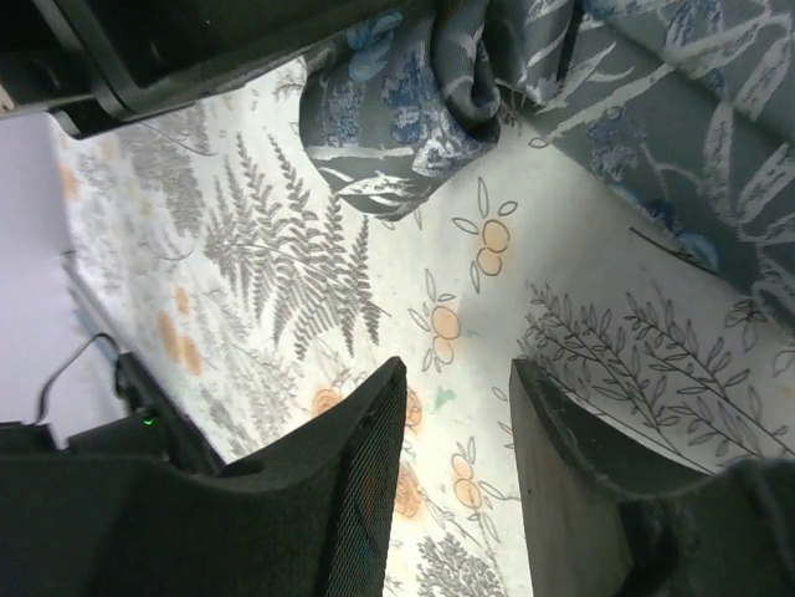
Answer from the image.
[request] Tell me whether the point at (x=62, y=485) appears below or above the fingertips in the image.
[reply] Below
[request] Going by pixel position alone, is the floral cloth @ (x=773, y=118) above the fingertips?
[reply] Yes
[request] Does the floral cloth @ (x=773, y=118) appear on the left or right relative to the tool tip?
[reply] Right
